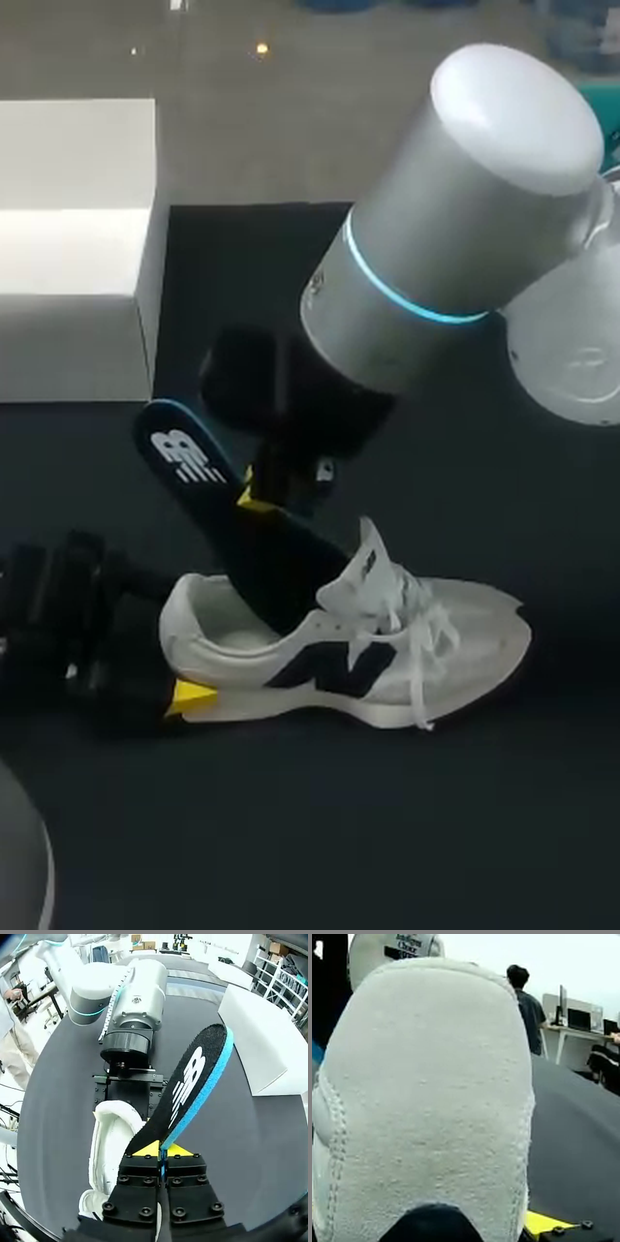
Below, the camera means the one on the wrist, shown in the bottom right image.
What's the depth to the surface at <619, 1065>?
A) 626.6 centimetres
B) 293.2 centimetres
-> B
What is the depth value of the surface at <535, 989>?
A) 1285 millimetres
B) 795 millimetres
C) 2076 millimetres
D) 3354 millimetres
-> D
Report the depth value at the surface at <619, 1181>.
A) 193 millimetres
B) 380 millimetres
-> A
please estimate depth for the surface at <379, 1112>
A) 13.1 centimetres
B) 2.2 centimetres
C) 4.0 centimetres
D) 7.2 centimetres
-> D
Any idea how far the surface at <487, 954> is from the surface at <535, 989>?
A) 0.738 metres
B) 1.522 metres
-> A
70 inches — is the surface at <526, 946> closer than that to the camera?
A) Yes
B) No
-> B
